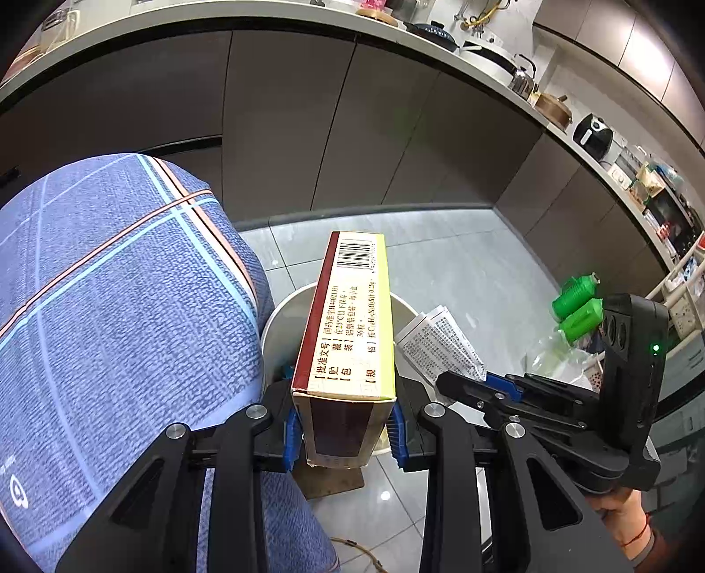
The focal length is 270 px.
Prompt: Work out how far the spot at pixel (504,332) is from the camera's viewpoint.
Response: 1007 millimeters.

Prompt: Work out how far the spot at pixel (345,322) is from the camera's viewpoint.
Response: 93 millimeters.

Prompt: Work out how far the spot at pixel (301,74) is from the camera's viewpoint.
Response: 524 millimeters.

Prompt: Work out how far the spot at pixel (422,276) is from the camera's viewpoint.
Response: 1044 millimeters.

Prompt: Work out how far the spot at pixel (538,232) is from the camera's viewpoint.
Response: 1362 millimeters.

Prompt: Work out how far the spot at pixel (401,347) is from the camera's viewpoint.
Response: 195 millimeters.

